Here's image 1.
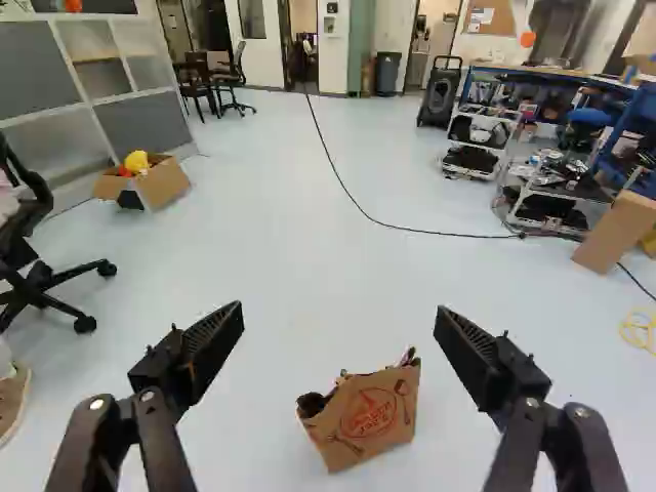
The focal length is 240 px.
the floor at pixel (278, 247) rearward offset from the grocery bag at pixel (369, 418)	0.91 m
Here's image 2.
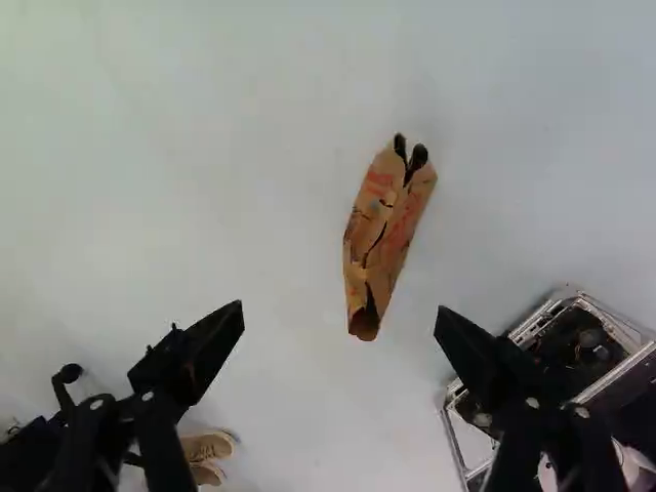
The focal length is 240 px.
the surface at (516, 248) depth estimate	0.71 m
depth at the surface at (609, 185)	0.64 m
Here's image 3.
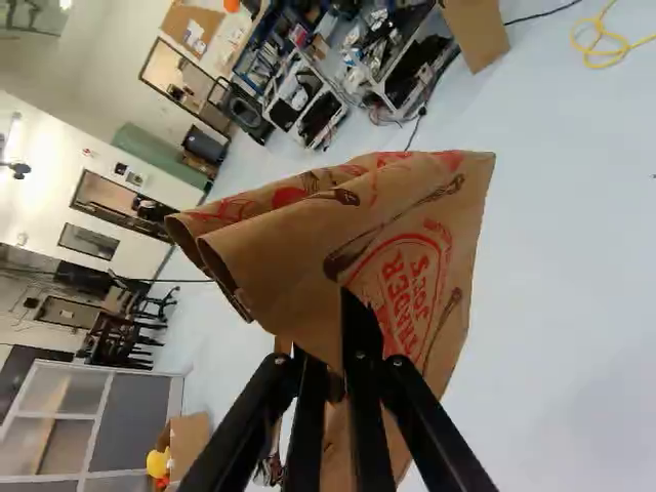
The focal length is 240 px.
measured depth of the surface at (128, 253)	6.02 m
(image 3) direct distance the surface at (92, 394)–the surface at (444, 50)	3.60 m
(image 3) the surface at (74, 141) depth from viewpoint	4.60 m
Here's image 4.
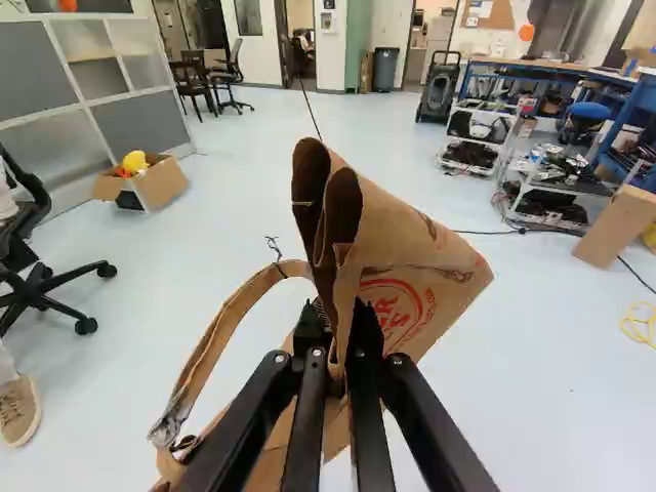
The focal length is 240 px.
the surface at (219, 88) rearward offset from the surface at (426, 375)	4.44 m
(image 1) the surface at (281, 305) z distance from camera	1.26 m
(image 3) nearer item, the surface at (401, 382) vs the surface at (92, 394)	The surface at (401, 382)
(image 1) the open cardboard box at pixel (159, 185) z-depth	1.84 m
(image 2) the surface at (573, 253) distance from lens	0.69 m
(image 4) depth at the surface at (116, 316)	1.19 m
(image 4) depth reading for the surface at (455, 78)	3.61 m
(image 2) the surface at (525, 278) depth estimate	0.73 m
